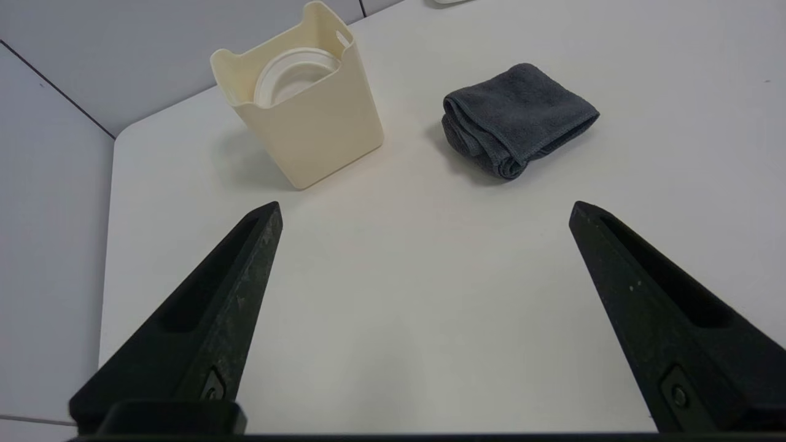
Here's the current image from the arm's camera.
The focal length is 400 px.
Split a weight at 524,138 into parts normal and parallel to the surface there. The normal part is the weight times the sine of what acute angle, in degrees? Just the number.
65
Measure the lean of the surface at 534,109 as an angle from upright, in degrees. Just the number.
72
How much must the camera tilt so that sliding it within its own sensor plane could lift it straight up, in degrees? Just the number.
55
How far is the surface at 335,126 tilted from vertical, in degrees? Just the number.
3
